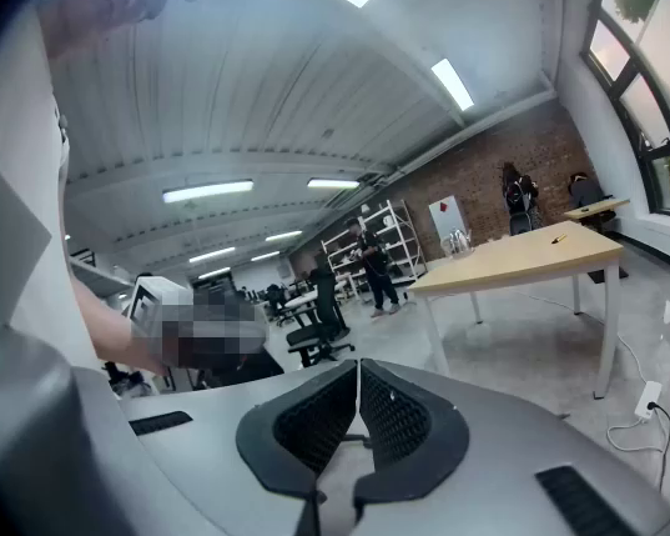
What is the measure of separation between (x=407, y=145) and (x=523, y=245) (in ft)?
10.969

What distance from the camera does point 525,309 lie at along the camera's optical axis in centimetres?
123.4

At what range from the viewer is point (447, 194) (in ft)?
11.037

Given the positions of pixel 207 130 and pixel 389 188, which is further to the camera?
pixel 389 188

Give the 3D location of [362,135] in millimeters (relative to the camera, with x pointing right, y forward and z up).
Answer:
(387, 2636, 2109)

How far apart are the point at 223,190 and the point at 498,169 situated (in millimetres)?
4480

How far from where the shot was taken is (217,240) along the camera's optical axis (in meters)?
4.900

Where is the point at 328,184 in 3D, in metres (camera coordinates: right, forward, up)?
(-0.134, 3.277, 1.510)

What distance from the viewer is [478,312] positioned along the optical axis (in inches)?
57.44

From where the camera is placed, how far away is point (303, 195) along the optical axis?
13.967ft

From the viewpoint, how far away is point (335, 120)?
2153 millimetres

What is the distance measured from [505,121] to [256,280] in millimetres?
6968

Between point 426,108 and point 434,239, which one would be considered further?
point 434,239

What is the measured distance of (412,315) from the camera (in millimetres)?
2402

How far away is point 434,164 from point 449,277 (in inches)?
144.92

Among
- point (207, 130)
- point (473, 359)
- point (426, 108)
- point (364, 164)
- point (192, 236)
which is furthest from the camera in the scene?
point (192, 236)

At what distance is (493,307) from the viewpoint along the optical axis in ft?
5.176

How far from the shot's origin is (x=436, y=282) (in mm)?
862

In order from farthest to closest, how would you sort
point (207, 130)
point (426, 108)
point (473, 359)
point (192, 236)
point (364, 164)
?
point (192, 236), point (364, 164), point (426, 108), point (207, 130), point (473, 359)

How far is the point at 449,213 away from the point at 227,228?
194.04 inches

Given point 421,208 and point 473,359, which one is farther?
point 421,208

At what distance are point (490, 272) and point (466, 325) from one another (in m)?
1.227

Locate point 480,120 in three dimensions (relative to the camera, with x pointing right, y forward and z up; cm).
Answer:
(236.6, 213.6, 252.9)
